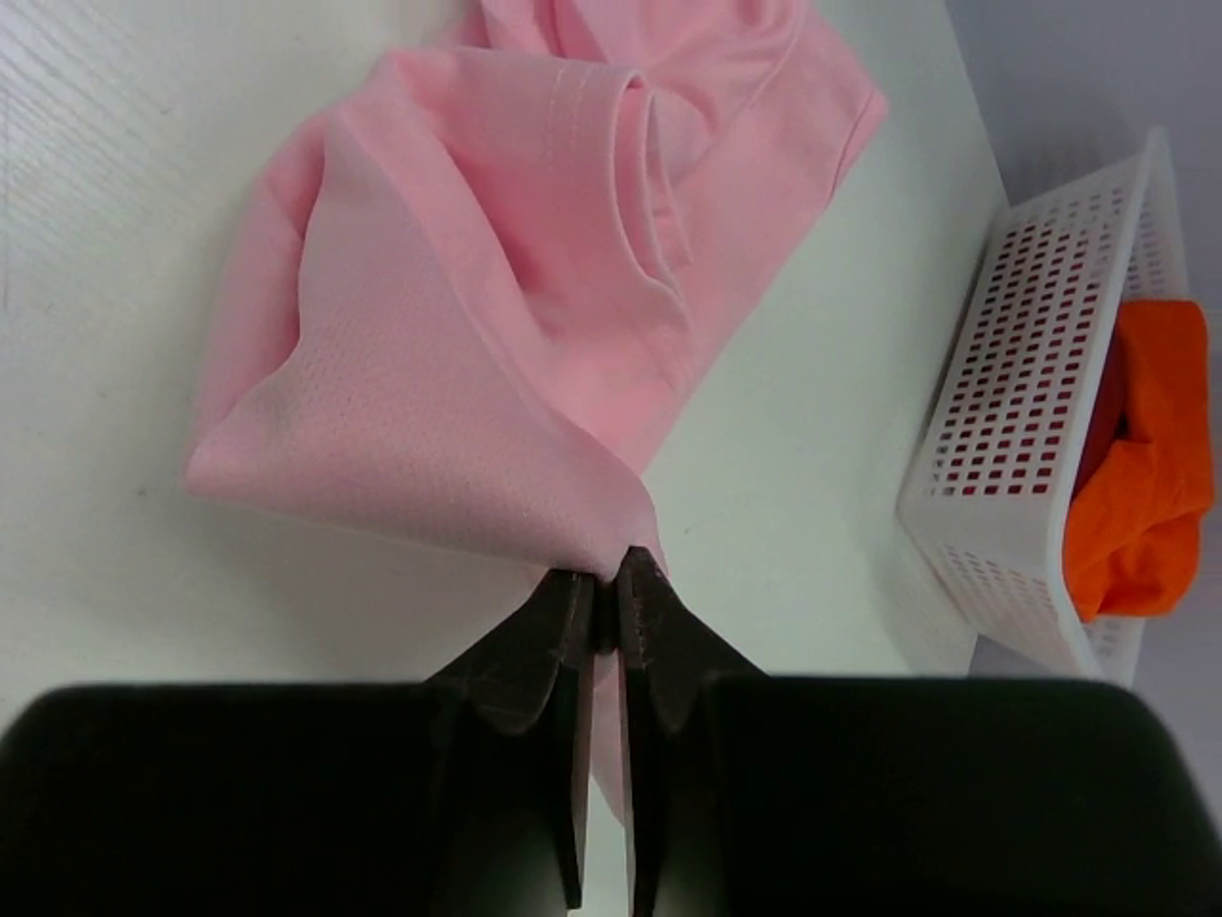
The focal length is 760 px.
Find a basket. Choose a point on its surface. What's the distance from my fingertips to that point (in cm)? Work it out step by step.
Where the fingertips would meet: pixel (604, 561), depth ≈ 14.9 cm
Basket: pixel (1096, 243), depth ≈ 47.0 cm
Ahead = object depth − fingertip depth = 47.0 − 14.9 = 32.1 cm
Right of the fingertips ≈ 31.2 cm
Down from the fingertips ≈ -15.5 cm
Distance = √(ahead² + right² + down²) = √(32.1² + 31.2² + (-15.5)²) = 47.4 cm
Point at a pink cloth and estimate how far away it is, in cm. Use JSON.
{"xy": [503, 256], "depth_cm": 20.1}
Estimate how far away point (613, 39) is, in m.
0.253
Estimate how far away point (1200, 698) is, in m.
0.542
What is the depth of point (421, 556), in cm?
23.9
